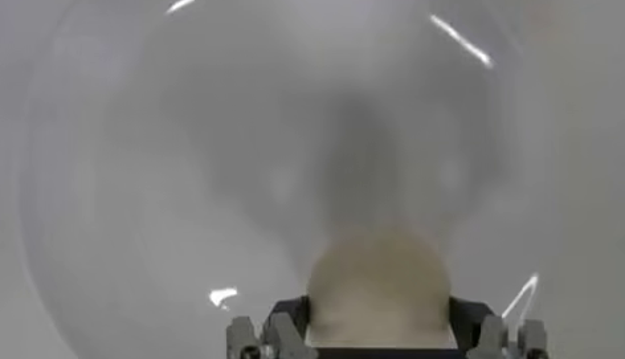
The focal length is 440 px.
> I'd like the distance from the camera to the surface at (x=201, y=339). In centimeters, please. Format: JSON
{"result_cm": 26.3}
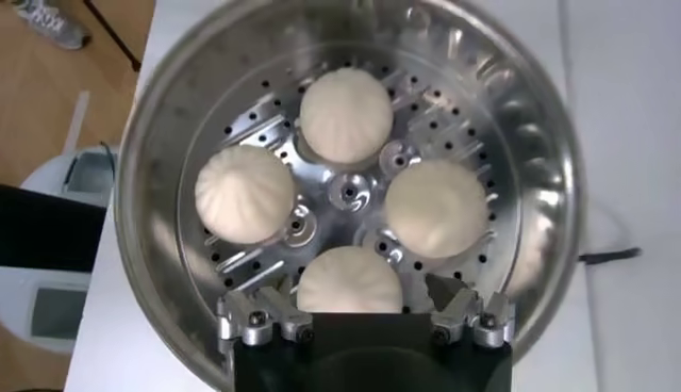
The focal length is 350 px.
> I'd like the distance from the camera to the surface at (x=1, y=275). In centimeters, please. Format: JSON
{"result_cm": 91.5}
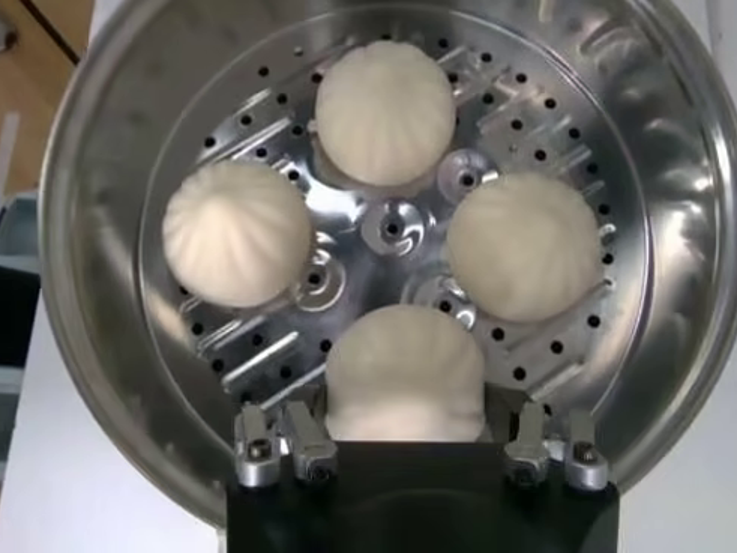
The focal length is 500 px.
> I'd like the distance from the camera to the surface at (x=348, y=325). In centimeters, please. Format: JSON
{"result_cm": 26.6}
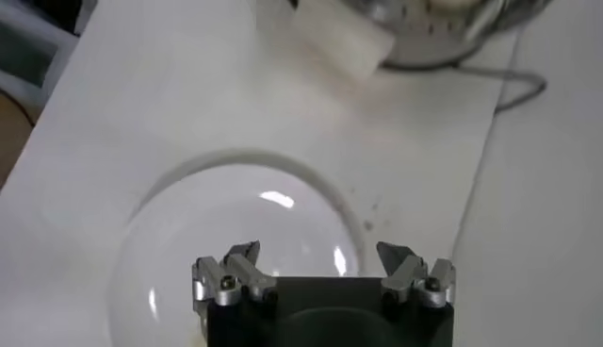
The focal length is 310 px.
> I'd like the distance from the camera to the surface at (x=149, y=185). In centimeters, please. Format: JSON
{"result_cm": 39.6}
